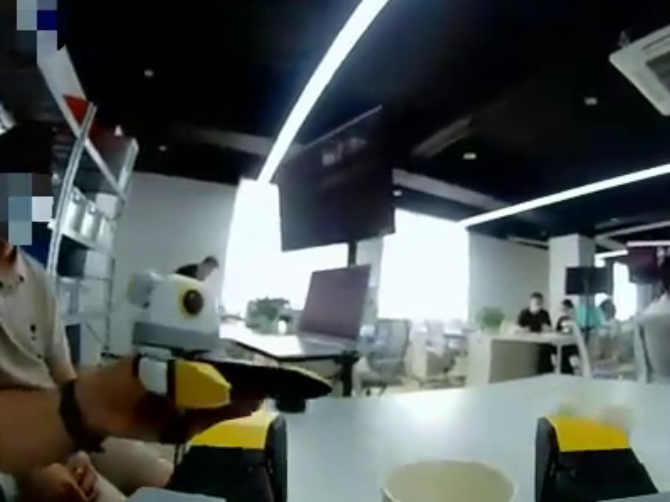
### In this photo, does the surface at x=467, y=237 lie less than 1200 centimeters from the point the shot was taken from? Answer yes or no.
Yes

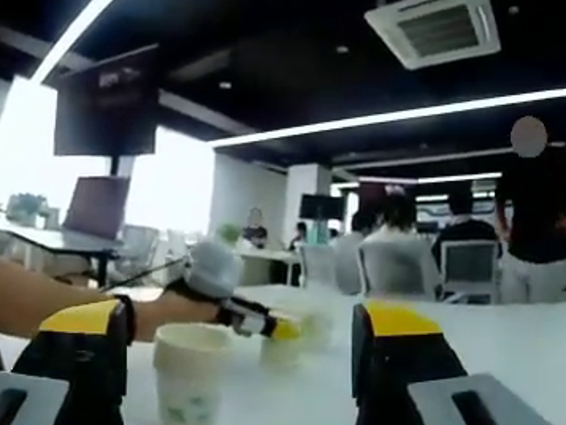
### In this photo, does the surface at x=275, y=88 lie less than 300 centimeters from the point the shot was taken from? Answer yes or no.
No

